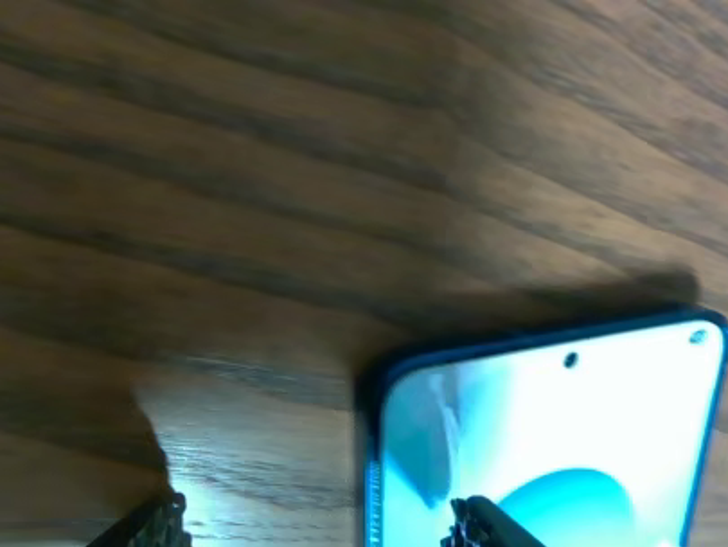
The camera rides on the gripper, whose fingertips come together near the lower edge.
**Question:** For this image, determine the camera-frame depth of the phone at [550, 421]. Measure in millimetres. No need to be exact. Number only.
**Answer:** 105

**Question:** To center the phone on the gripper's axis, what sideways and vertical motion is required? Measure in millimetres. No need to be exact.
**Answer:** right by 45, up by 10

